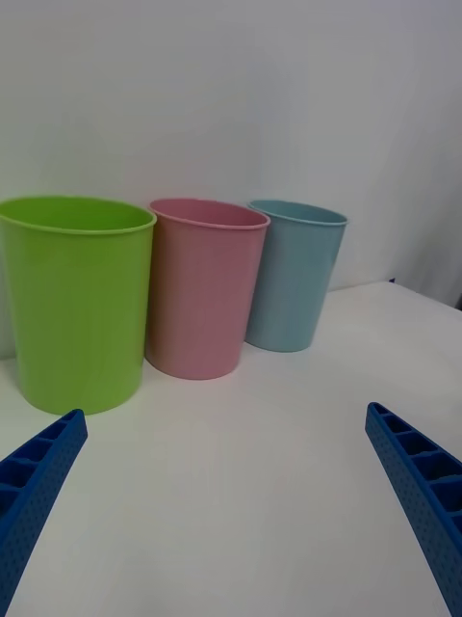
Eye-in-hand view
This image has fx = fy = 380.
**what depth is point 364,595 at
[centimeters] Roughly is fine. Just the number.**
30

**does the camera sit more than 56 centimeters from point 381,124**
yes

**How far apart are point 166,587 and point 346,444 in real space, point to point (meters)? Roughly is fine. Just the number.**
0.26

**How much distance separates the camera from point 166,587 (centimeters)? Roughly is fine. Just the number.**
29

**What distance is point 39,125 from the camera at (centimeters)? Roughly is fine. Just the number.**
44

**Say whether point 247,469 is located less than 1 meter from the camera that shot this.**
yes

